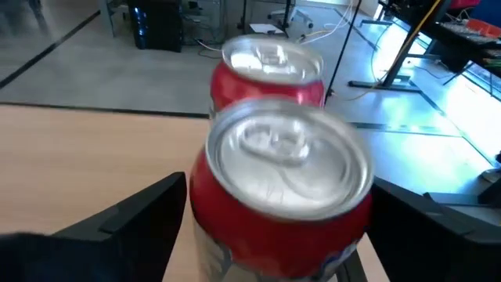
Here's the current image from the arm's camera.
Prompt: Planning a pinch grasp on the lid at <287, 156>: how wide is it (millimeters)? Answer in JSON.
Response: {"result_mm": 54}

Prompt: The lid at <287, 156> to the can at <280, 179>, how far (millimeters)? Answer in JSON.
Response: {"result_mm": 9}

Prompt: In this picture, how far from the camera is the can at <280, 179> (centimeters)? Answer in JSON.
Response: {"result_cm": 7.8}

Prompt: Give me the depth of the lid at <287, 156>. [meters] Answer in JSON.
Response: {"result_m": 0.082}

